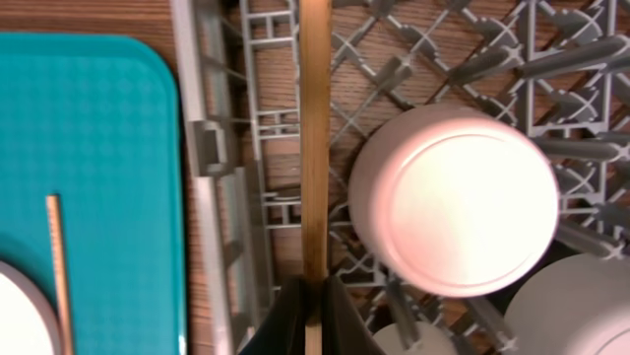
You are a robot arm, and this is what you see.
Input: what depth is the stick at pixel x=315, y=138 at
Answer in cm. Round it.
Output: I'd estimate 8 cm.
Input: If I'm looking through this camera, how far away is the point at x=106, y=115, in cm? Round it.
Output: I'd say 27 cm.
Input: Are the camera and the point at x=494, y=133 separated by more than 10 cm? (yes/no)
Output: Yes.
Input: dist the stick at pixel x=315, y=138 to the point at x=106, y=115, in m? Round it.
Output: About 0.26 m apart.
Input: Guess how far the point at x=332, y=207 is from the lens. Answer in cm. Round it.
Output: Around 26 cm.
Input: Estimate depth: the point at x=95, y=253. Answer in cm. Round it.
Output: It's 29 cm away.
